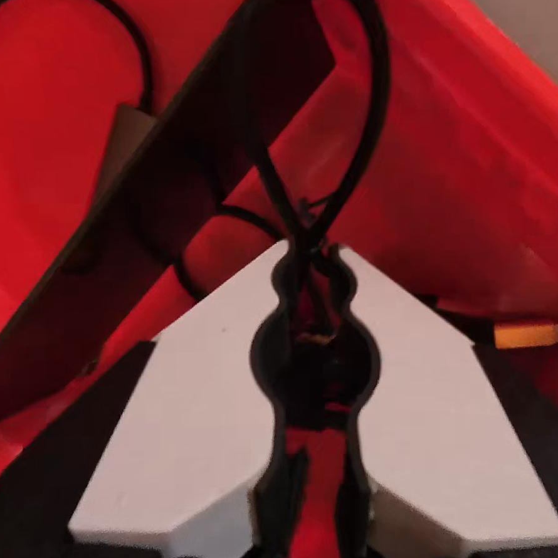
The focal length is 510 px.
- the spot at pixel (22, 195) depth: 0.243 m
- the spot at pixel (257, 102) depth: 0.155 m
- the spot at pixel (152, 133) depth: 0.125 m
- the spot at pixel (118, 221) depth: 0.145 m
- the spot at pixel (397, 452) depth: 0.072 m
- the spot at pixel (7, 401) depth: 0.193 m
